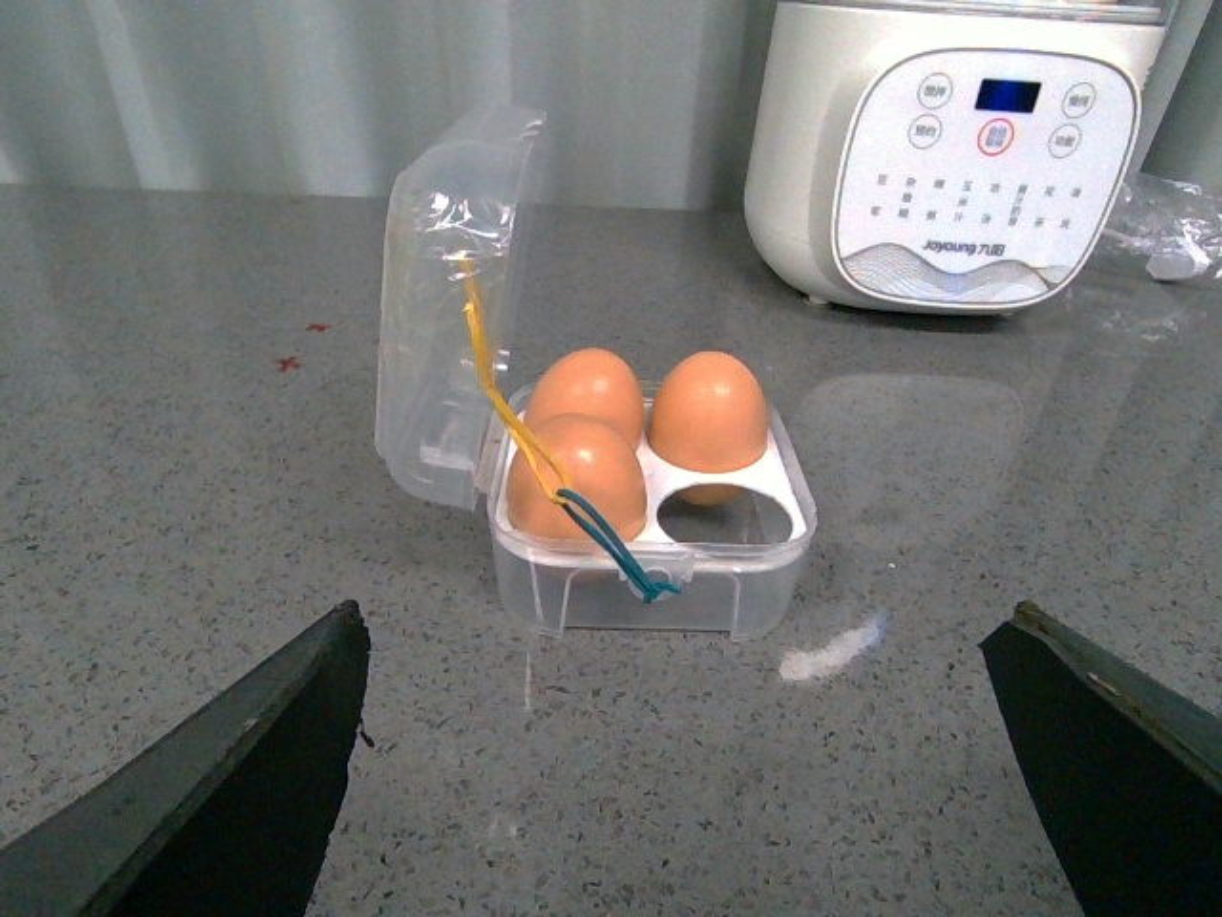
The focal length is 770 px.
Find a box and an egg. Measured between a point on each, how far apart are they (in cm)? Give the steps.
Box: at (736, 554), depth ~ 21.8 cm
Egg: at (592, 383), depth ~ 25.6 cm
Gap in the image plane ~ 6.8 cm
Depth gap = 25.6 - 21.8 = 3.8 cm
Straight-line distance = sqrt(gap in the image plane**2 + depth gap**2) = sqrt(6.8**2 + 3.8**2) = 7.8 cm
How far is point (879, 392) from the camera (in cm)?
39.4
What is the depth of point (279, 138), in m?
0.650
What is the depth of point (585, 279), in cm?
51.7
